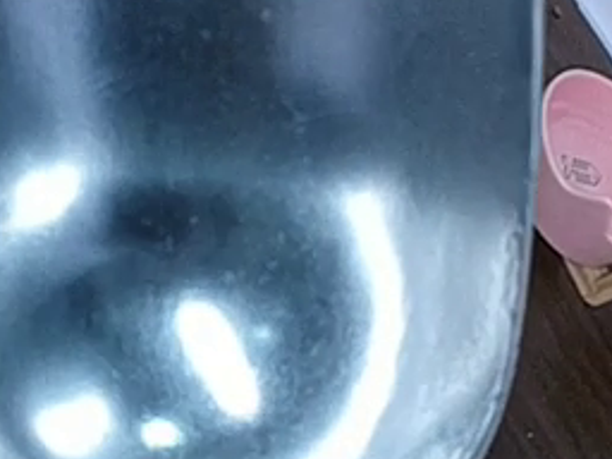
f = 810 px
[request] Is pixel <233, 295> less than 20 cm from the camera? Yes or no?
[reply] yes
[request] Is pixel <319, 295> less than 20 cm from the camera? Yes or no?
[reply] yes
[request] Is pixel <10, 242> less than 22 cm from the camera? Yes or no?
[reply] yes
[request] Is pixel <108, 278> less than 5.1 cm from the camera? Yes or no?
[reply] no
